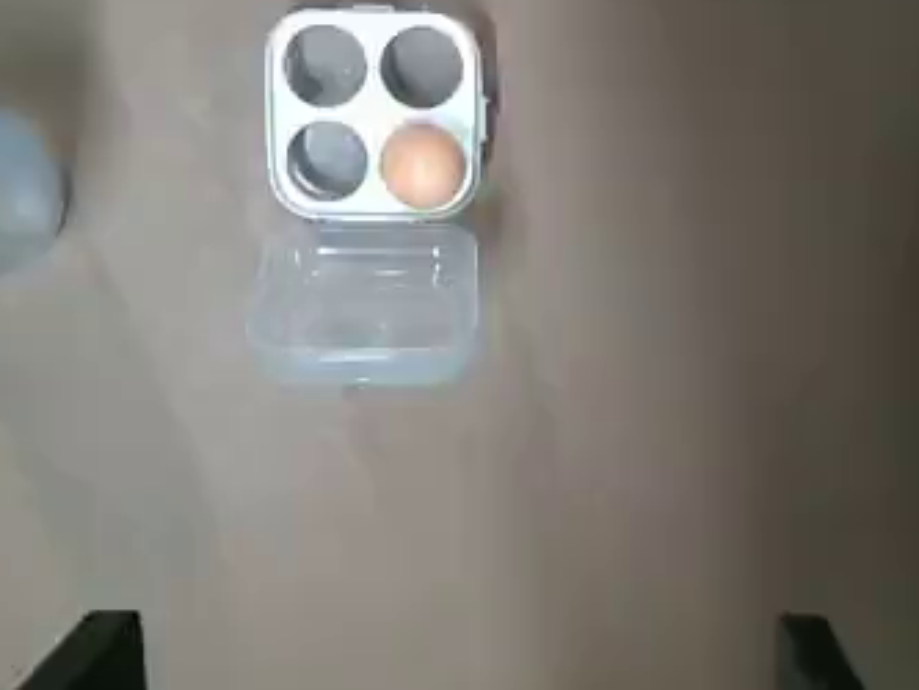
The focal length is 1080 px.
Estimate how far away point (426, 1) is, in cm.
54.3
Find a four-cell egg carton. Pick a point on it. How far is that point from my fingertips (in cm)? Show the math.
Where the fingertips would meet: at (467, 630), depth ≈ 15.6 cm
Four-cell egg carton: at (368, 293), depth ≈ 51.1 cm
Ahead = object depth - fingertip depth = 51.1 - 15.6 = 35.5 cm
Right of the fingertips ≈ -6.6 cm
Down from the fingertips ≈ -4.5 cm
Straight-line distance = √(ahead² + right² + down²) = √(35.5² + (-6.6)² + (-4.5)²) = 36.4 cm
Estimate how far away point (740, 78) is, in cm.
56.2
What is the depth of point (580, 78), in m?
0.557
